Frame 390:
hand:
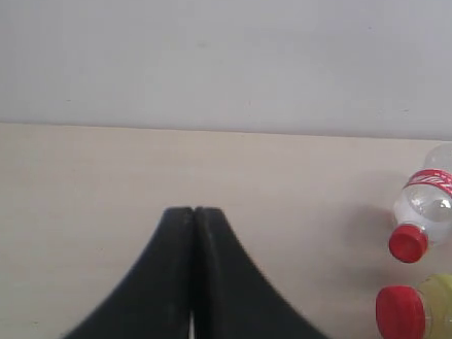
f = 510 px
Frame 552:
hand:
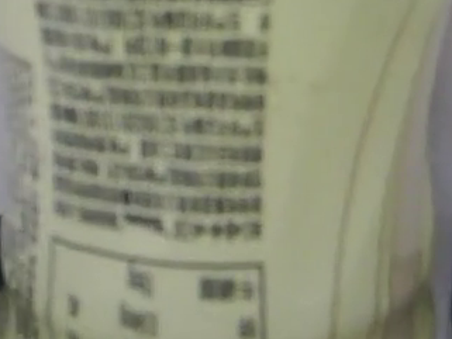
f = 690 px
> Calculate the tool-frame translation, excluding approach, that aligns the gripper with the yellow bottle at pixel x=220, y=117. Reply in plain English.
The move is 0.004 metres left and 0.047 metres up.
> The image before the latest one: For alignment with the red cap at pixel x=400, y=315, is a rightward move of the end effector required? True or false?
true
